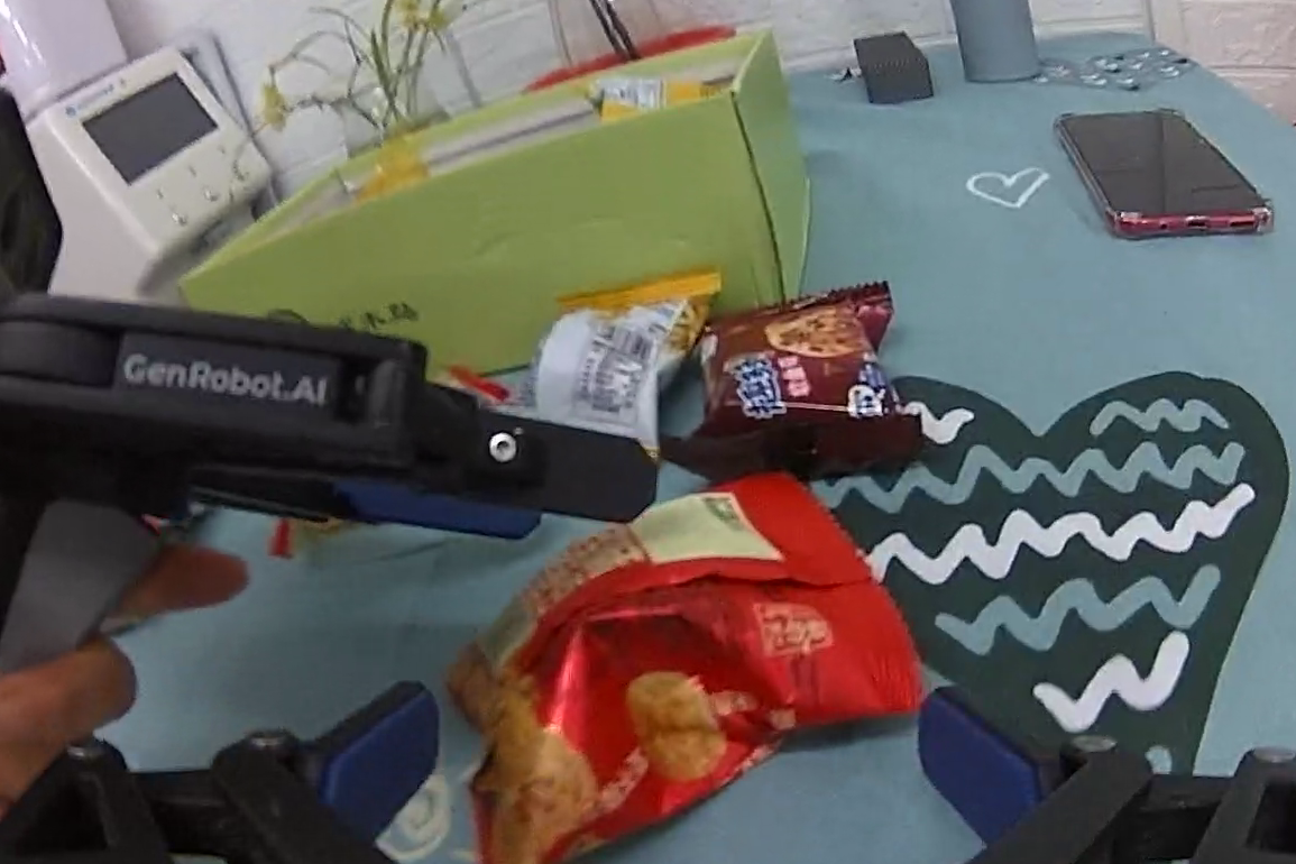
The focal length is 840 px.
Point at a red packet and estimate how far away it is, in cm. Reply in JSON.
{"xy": [694, 644], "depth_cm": 16.2}
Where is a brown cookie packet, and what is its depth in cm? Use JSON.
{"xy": [796, 392], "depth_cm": 22.9}
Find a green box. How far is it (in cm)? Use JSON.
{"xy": [548, 218], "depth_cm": 30.4}
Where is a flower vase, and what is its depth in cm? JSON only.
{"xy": [402, 72], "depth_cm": 65.7}
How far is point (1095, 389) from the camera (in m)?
0.229
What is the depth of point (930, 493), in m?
0.217
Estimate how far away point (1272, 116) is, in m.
0.360
